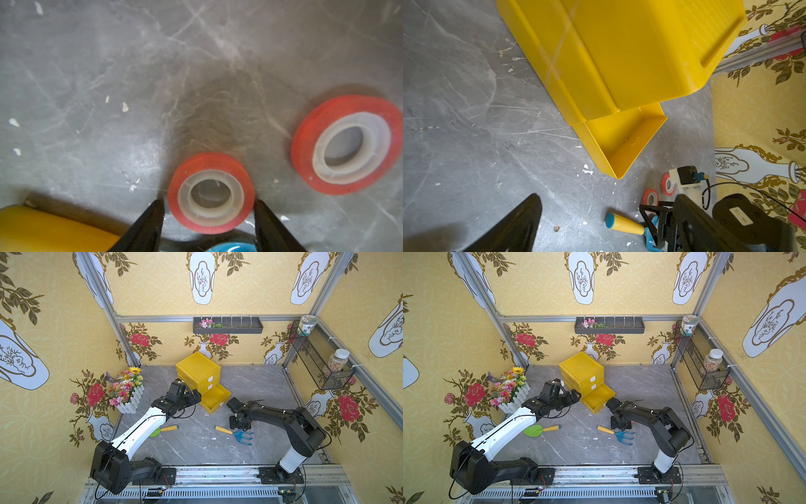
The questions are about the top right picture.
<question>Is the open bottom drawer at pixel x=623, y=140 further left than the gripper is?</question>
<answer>no</answer>
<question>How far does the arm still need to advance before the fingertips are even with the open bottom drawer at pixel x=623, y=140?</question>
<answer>21.8 centimeters</answer>
